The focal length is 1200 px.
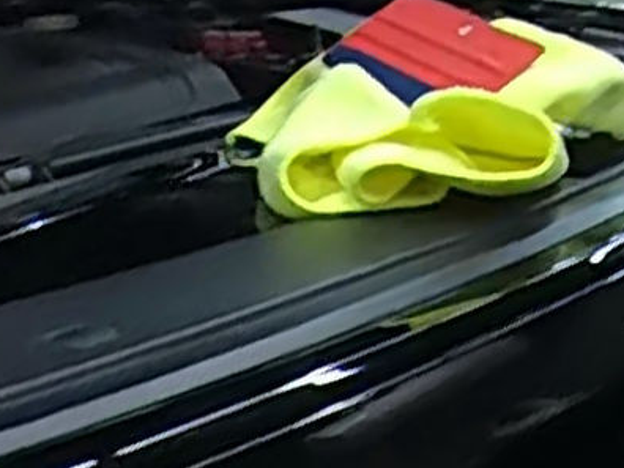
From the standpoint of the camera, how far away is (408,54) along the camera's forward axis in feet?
2.04

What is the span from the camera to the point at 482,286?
0.48 m

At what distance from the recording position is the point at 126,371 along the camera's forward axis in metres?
0.37

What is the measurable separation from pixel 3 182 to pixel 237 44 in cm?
77.1

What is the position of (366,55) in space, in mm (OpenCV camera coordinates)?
(29, -94, 626)

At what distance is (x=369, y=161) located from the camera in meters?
0.49

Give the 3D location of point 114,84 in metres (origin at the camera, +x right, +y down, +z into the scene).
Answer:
(-0.154, -0.117, 0.939)

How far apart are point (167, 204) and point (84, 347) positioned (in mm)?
231

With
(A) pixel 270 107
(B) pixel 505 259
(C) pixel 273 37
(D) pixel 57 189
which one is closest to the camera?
(B) pixel 505 259

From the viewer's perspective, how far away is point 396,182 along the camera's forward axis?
0.49 m

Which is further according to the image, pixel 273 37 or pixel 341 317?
pixel 273 37

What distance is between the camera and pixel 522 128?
19.26 inches

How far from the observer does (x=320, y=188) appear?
1.692 ft

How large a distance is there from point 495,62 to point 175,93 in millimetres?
387

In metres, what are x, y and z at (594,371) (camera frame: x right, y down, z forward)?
(0.113, 0.055, 0.474)

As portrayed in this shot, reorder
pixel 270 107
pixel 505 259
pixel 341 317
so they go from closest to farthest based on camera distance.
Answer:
pixel 341 317, pixel 505 259, pixel 270 107

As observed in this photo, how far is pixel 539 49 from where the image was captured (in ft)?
1.96

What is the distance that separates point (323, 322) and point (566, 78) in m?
0.24

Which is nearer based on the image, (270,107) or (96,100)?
(270,107)

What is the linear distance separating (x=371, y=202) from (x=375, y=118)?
0.05 meters

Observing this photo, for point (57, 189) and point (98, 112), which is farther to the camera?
point (98, 112)

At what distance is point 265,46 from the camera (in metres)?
1.35

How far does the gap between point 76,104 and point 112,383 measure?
0.55m
